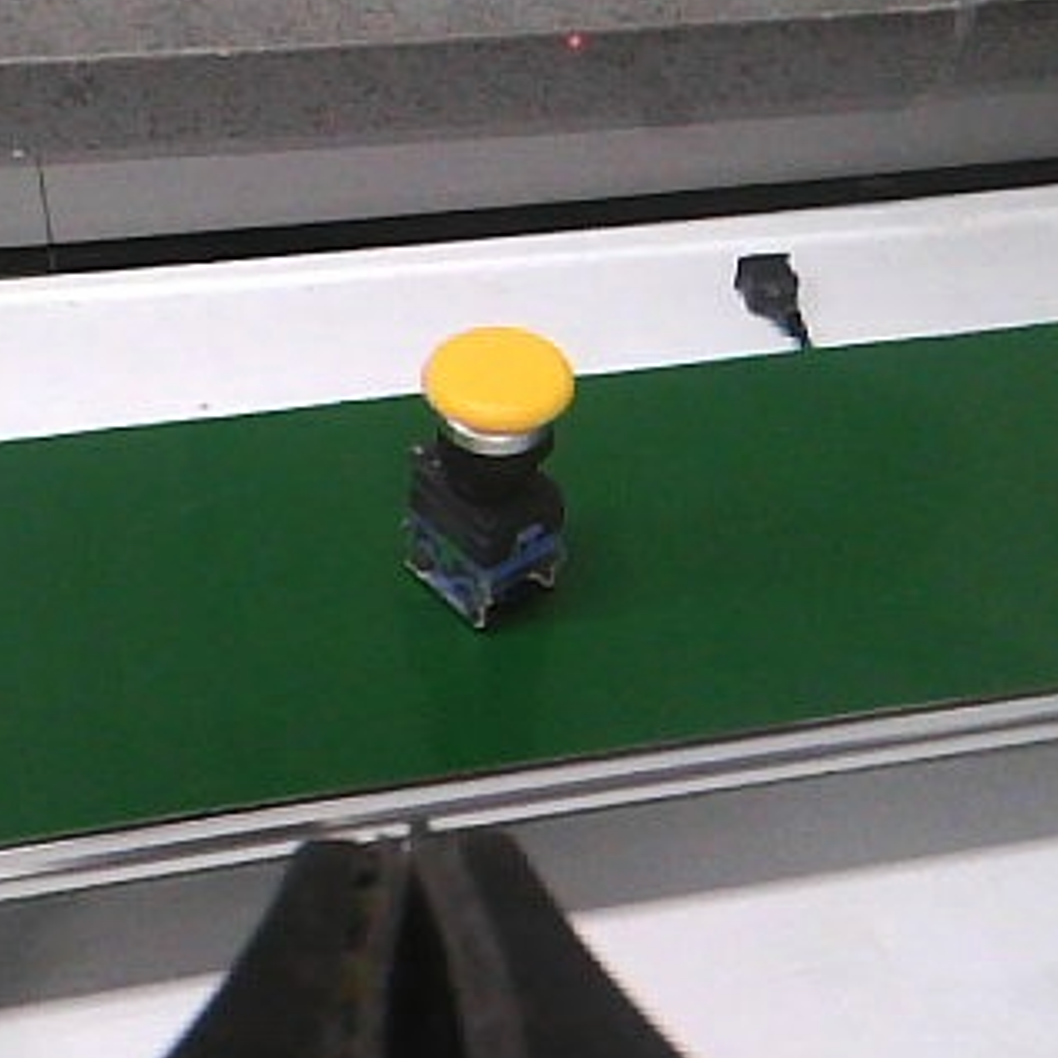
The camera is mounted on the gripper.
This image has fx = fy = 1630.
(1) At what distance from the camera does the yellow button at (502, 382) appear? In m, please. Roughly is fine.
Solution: 0.39
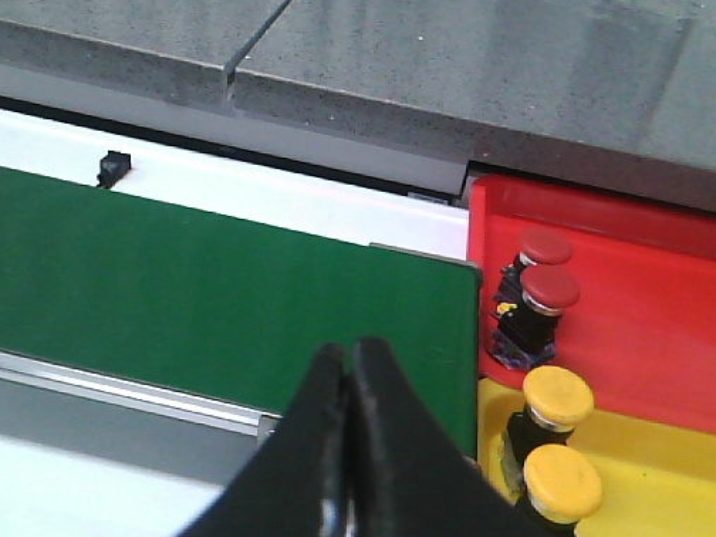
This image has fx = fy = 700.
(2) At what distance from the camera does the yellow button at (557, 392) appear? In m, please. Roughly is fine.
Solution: 0.38
